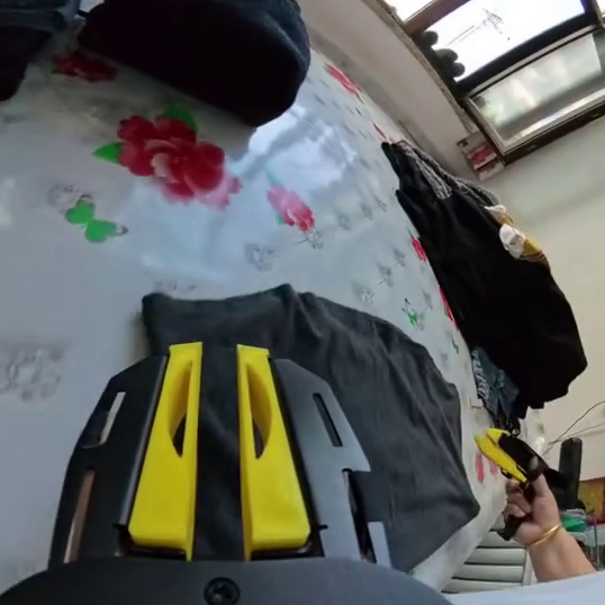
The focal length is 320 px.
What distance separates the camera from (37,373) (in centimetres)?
14.1

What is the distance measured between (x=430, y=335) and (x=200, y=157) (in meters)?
0.516

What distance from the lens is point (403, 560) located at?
309mm

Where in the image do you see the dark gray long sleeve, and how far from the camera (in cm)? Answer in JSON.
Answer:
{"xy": [360, 384], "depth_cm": 35.2}

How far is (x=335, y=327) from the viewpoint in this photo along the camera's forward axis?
0.354m

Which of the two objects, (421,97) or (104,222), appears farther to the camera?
(421,97)

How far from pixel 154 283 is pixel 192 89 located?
30.9 cm

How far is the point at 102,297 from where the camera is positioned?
0.192m

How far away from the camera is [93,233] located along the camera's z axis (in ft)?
0.672

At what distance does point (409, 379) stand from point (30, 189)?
0.487 m

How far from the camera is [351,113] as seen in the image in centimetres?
97.2

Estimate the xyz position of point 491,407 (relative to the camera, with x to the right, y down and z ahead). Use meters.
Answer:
(0.571, 0.280, 0.825)

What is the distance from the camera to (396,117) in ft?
5.846

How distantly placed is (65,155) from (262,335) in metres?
0.239

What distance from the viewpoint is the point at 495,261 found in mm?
826

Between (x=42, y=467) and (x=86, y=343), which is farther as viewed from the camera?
(x=86, y=343)

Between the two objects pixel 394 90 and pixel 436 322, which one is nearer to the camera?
pixel 436 322

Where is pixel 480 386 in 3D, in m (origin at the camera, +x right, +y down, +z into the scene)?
(0.494, 0.206, 0.785)
